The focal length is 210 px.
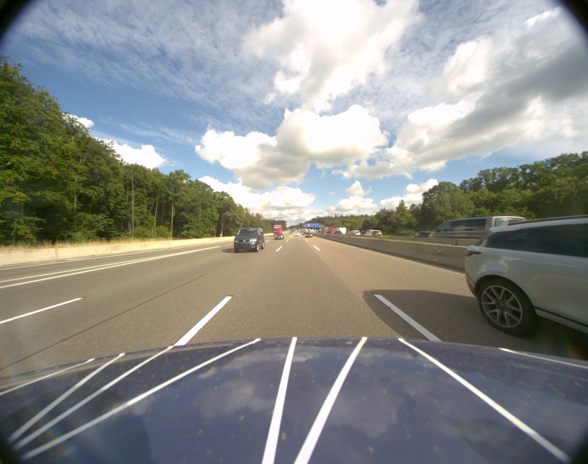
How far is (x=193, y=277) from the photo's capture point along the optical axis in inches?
319

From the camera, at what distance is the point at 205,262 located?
1194 cm

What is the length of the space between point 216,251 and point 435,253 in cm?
1782

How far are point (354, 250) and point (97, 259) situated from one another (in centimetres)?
1872

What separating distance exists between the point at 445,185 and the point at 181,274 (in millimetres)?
90956

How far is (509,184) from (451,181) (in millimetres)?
18765

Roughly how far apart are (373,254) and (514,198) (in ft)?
172

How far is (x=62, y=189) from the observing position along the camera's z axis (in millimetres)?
34959

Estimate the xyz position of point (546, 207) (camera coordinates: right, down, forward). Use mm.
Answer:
(46389, -4864, 38147)

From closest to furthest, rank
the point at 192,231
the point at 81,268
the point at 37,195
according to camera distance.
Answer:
the point at 81,268
the point at 37,195
the point at 192,231

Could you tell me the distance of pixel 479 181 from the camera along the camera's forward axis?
73061mm

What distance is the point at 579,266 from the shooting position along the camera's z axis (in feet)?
8.95

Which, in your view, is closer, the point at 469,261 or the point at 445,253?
the point at 469,261

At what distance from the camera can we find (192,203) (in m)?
75.8

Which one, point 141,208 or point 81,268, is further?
point 141,208

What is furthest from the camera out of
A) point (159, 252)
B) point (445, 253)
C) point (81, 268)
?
point (159, 252)

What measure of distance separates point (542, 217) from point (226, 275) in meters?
57.7

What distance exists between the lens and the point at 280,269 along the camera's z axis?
30.6ft

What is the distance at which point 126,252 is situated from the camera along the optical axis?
711 inches

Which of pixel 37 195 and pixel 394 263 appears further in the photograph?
pixel 37 195

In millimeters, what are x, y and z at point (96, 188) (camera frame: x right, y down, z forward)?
(-39943, -9285, 41595)

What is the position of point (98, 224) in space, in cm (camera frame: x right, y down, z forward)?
(-4456, -214, 4678)

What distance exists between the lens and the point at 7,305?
17.2 ft
